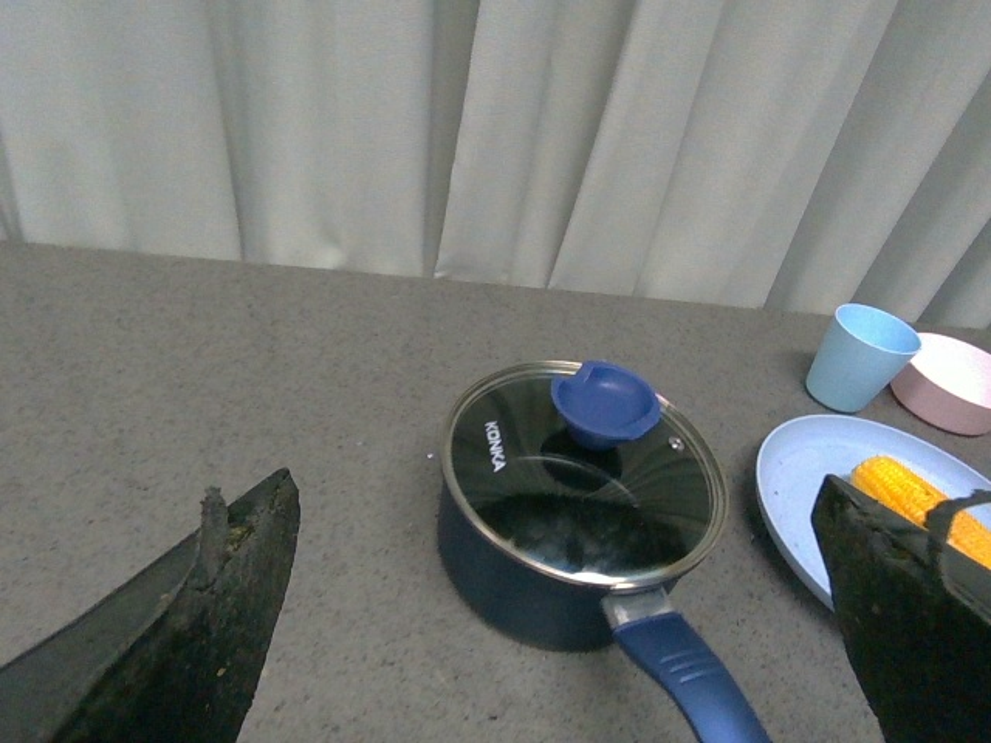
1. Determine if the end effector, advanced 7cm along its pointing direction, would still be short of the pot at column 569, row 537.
Yep
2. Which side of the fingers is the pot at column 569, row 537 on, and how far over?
2.8cm right
